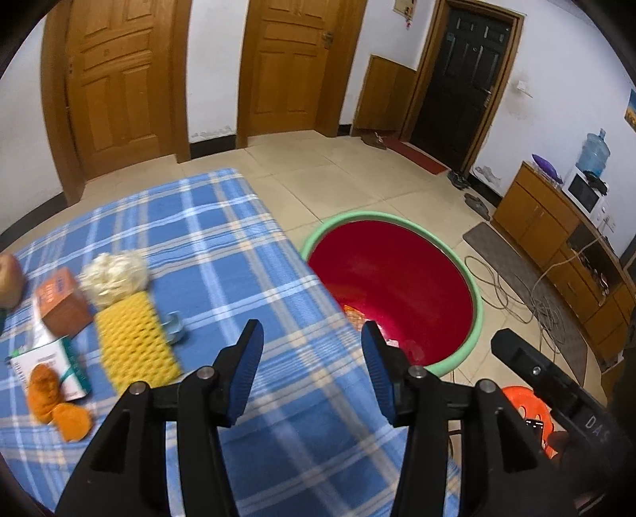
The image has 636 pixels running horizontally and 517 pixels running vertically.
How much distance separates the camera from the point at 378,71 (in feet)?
5.494

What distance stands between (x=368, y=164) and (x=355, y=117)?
0.680m

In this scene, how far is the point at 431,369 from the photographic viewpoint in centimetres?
19.8

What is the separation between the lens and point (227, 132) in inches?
57.99

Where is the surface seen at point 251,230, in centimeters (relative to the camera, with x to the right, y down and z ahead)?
(-7.3, -3.7, 26.8)

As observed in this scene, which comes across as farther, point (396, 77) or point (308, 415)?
point (396, 77)

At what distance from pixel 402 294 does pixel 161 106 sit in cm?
180.3

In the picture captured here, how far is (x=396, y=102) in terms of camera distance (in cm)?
206.5

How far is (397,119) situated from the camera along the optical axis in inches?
88.77

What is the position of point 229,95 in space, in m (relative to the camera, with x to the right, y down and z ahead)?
(-0.569, -1.107, 1.265)

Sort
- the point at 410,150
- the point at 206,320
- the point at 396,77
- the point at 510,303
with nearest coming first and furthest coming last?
the point at 206,320, the point at 510,303, the point at 396,77, the point at 410,150

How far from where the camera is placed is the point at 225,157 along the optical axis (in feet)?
4.925

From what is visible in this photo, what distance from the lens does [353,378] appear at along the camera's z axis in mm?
175

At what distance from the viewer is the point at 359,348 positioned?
0.194 m

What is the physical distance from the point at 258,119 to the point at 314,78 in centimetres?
62.5

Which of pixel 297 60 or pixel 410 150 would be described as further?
pixel 410 150

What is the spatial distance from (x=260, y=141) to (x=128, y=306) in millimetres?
1903

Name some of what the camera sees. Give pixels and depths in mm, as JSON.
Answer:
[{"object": "red basin", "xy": [475, 294], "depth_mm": 264}]
